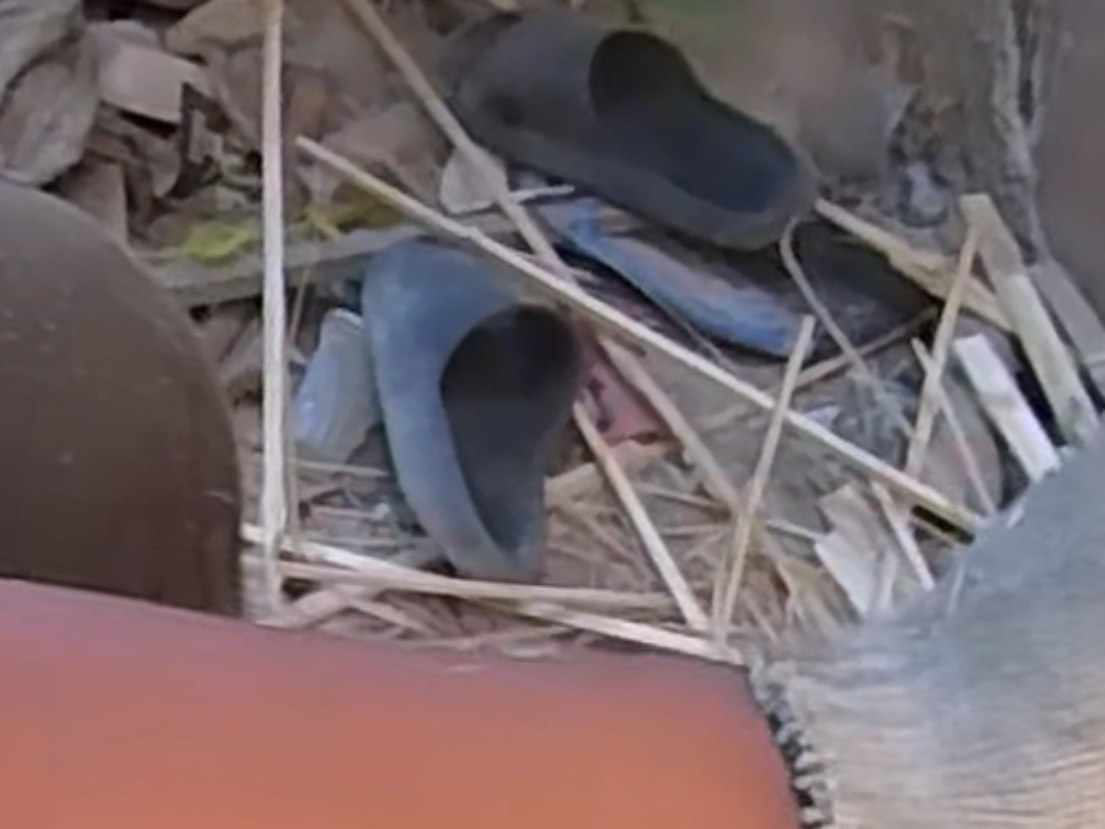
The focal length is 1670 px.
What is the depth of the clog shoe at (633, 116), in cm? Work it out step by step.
Edge pixels: (460, 49), (814, 201)
Actual size across the line of sight: about 26.2 cm
Apparent size = sqrt((814 - 460)^2 + (201 - 49)^2) = 385 px
Distance = focal length * actual size / apparent size = 1670 * 26.2 / 385 = 113.6 cm
